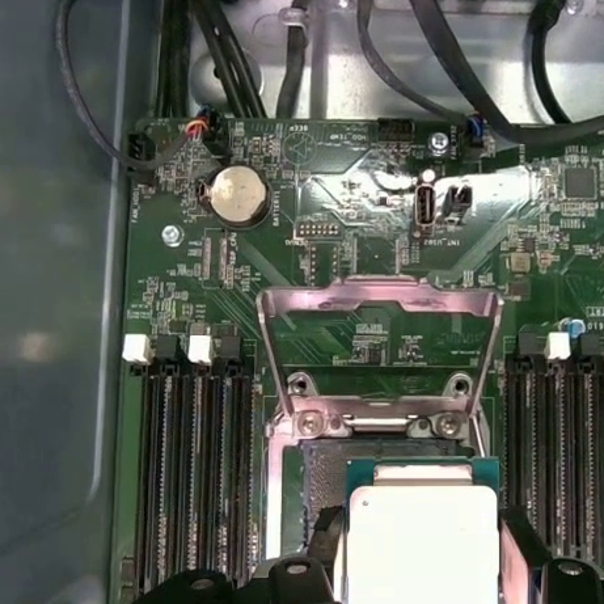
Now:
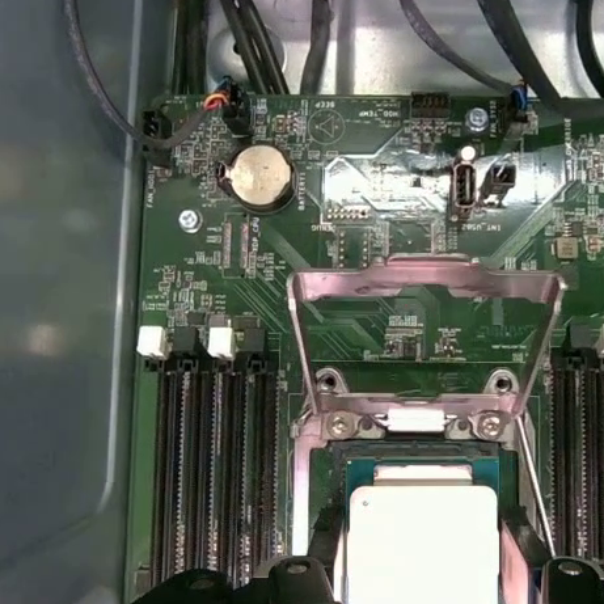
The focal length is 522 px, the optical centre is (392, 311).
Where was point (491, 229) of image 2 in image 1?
[451, 245]
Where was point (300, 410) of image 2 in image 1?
[274, 411]
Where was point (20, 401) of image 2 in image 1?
[15, 404]
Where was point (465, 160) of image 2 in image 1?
[426, 182]
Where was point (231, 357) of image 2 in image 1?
[209, 362]
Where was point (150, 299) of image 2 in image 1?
[134, 308]
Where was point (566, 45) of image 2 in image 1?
[523, 73]
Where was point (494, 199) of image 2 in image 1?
[454, 217]
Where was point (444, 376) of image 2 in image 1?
[407, 379]
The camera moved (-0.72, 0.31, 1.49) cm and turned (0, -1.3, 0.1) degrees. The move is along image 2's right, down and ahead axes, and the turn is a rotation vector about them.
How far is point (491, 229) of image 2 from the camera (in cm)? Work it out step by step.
Match in image 1: (451, 245)
Lens distortion: small
Corrected for the turn = (451, 245) rotated by (0, 1.3, -0.1) degrees = (463, 245)
Parallax in x = 463 - 491 = -28 px
Pixels from centre = 463 - 392 = 71 px
Depth = (focal length * move right - pixels from centre * move ahead) / parallax = (522 * (-0.72) - 71 * 1.49) / (-28) = (-375.84 - 105.79) / (-28) = -481.63 / (-28) = 17.2 cm
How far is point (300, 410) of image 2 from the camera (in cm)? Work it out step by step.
Match in image 1: (274, 411)
Lens distortion: small
Corrected for the turn = (274, 411) rotated by (0, 1.3, -0.1) degrees = (287, 411)
Parallax in x = 287 - 300 = -13 px
Pixels from centre = 287 - 392 = -105 px
Depth = (focal length * move right - pixels from centre * move ahead) / parallax = (522 * (-0.72) - (-105) * 1.49) / (-13) = (-375.84 - (-156.45)) / (-13) = -219.39 / (-13) = 16.9 cm
